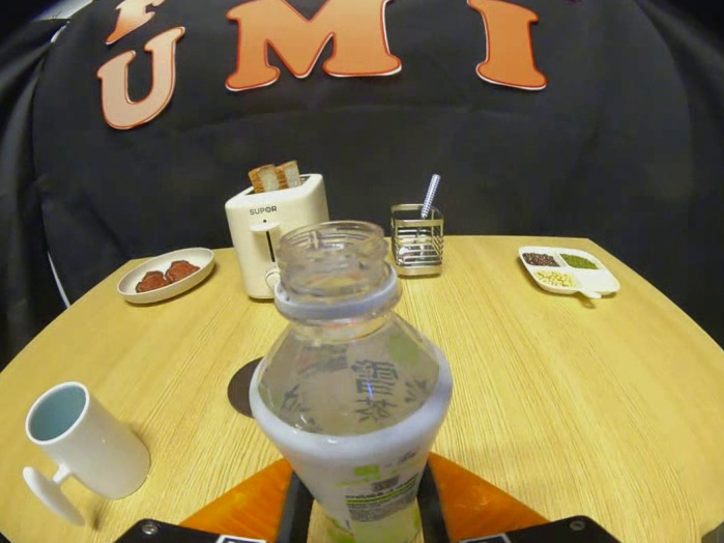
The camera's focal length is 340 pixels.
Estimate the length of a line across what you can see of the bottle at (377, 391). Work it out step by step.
True span ≈ 5.4 cm
Edge pixels: (255, 370), (449, 404)
Span in the image = sqrt((449 - 255)^2 + (404 - 370)^2) = 197 px
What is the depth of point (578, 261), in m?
0.47
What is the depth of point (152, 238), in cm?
72.7
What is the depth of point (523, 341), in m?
0.32
